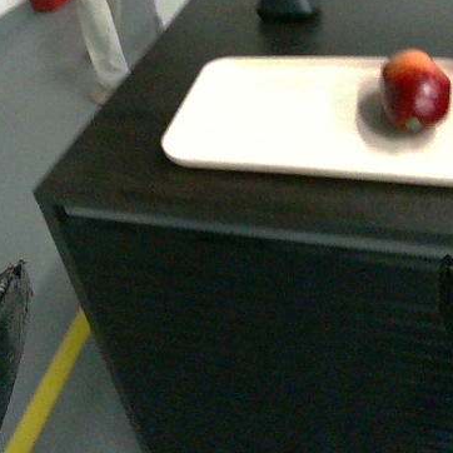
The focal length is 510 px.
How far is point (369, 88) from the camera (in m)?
0.551
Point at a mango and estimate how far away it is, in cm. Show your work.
Position in the image: (413, 86)
Opposite edges: (385, 102), (447, 74)
Size in pixels = sqrt((447 - 385)**2 + (102 - 74)**2) = 68 px
Physical size ~ 6.2 cm
Depth = focal length * physical size / size in pixels = 510 * 6.2 / 68 = 46.5 cm
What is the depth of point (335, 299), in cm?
44.2
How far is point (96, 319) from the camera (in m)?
0.578
